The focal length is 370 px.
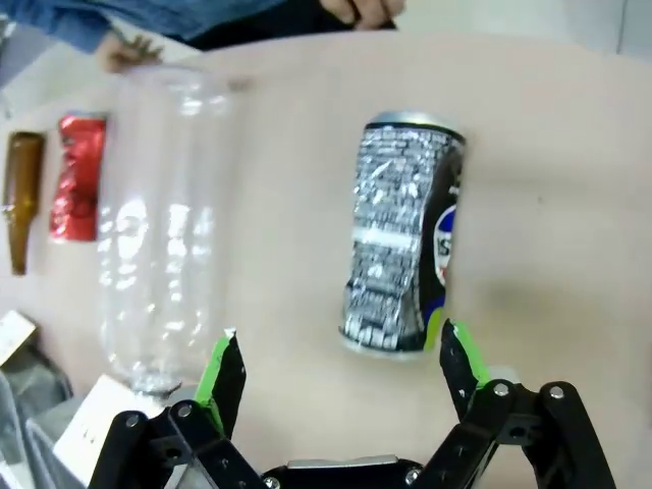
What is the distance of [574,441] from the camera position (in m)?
0.076

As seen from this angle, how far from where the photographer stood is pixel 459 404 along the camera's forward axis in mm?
123

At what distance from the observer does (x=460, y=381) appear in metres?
0.125

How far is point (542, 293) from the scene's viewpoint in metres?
0.179

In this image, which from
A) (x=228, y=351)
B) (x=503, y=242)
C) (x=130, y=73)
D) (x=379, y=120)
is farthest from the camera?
(x=130, y=73)

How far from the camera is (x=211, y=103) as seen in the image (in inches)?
10.35

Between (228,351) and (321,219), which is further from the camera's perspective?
(321,219)

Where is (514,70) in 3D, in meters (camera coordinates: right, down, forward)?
(0.109, -0.104, 0.177)

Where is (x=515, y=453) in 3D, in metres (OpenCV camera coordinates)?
(0.119, 0.126, 0.185)

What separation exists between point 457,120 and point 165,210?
0.757 feet

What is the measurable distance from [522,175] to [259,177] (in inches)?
6.57

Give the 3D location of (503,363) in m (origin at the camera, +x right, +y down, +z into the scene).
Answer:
(0.102, 0.064, 0.190)

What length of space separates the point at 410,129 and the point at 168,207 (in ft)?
0.692

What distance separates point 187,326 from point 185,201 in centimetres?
10.1

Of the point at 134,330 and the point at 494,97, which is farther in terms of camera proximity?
the point at 134,330

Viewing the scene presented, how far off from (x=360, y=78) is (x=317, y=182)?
72 millimetres

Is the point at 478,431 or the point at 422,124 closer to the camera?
the point at 478,431

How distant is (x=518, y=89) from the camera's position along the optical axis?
17.7 cm

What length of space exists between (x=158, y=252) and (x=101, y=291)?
110 millimetres

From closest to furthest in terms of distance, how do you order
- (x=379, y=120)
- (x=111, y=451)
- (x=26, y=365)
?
(x=111, y=451) < (x=379, y=120) < (x=26, y=365)

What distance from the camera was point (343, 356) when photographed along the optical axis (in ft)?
0.755

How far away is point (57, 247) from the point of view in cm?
37.7

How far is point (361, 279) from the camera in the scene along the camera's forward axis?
176 millimetres
